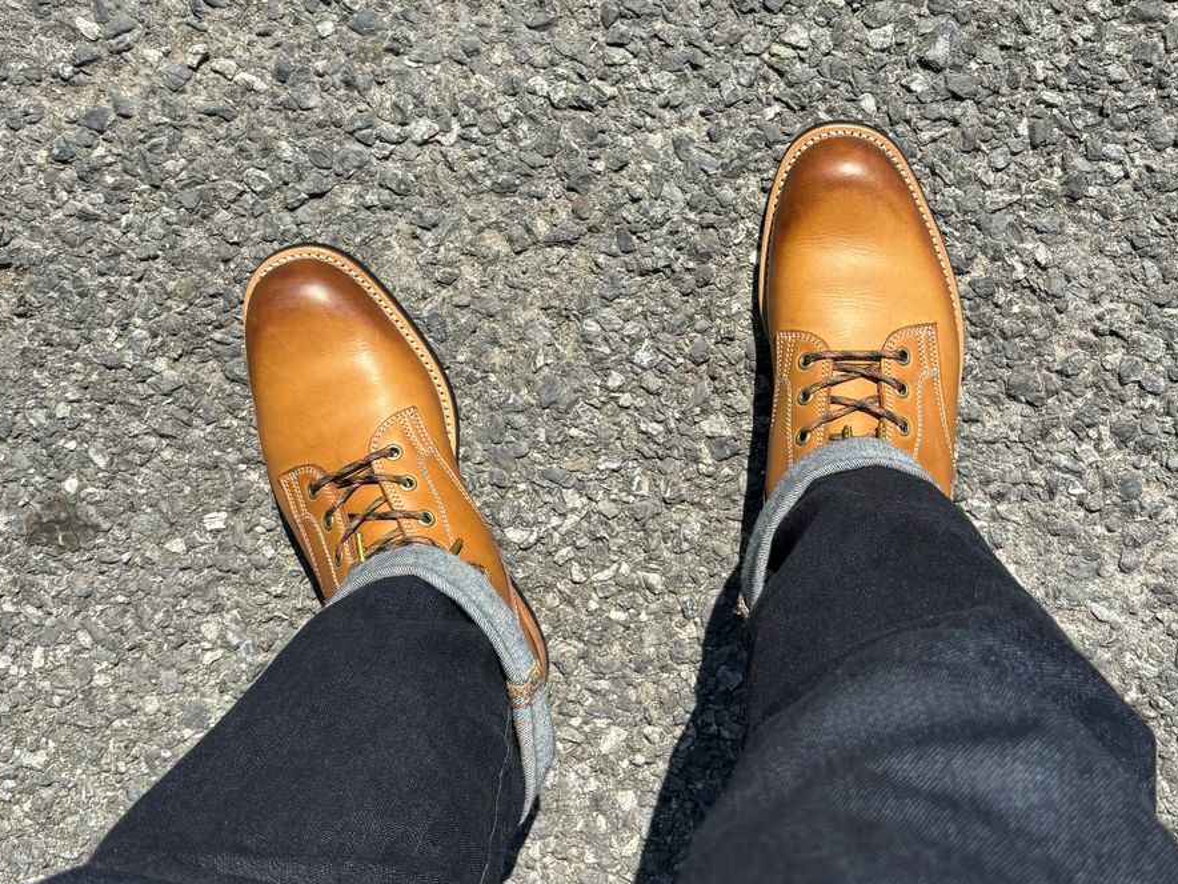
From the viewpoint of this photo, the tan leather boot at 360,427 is 786 millimeters away.
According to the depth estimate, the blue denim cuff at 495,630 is 738 millimeters from the camera.
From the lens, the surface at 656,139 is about 761 millimeters away.
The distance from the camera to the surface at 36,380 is 774 millimeters.
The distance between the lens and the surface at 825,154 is 756 millimeters.
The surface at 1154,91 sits 748 millimeters from the camera.
